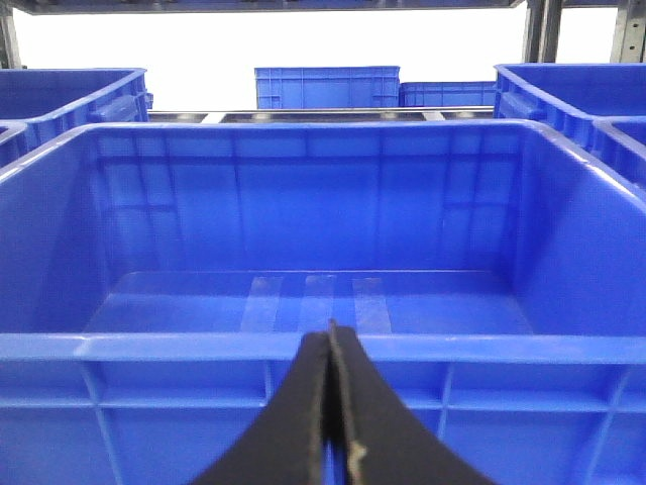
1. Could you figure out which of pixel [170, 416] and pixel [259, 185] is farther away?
Pixel [259, 185]
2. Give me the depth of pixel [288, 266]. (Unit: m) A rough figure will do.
0.50 m
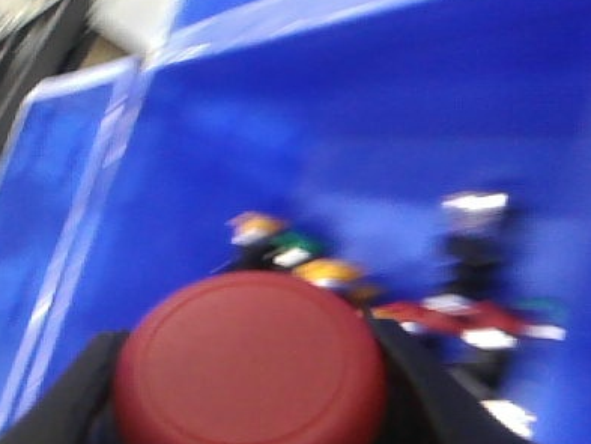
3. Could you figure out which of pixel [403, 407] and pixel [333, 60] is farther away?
Pixel [333, 60]
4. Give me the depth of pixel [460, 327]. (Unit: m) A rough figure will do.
0.36 m
